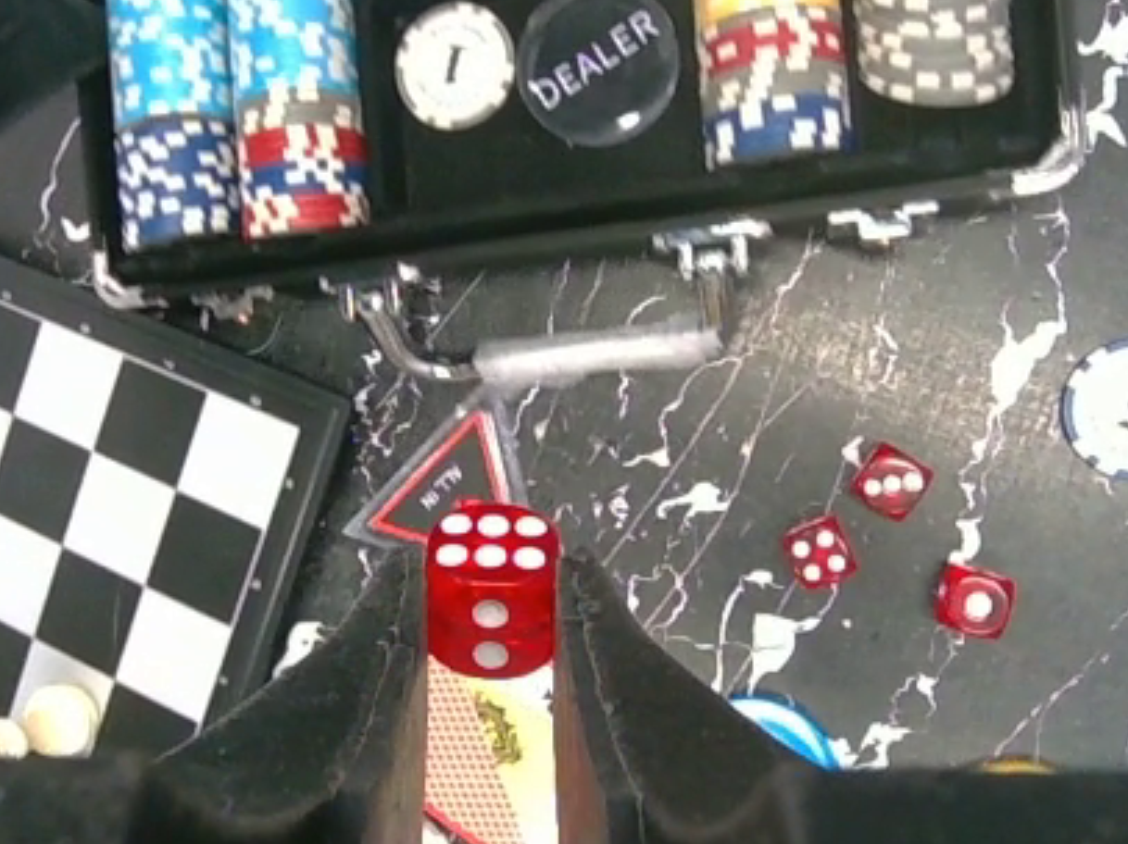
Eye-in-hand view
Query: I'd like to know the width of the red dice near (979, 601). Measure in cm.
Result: 1.9 cm
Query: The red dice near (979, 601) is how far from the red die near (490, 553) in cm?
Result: 20.9 cm
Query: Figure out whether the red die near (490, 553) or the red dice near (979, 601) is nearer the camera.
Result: the red die
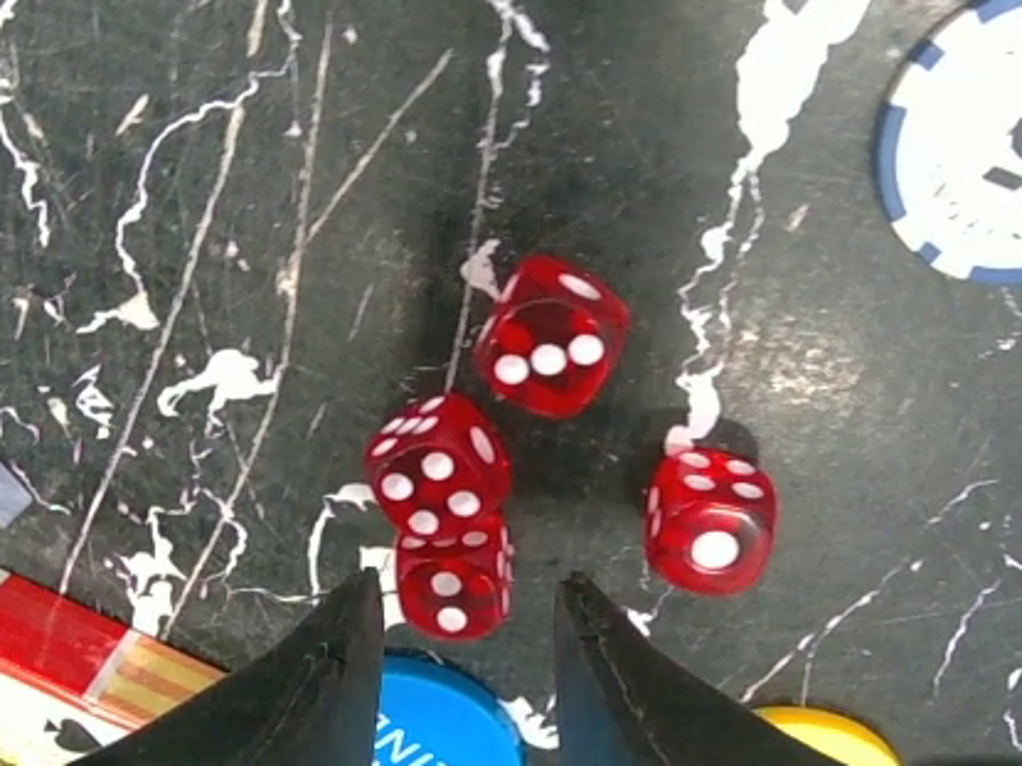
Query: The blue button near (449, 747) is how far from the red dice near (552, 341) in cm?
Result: 9.4 cm
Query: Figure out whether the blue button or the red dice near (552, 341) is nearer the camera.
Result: the red dice
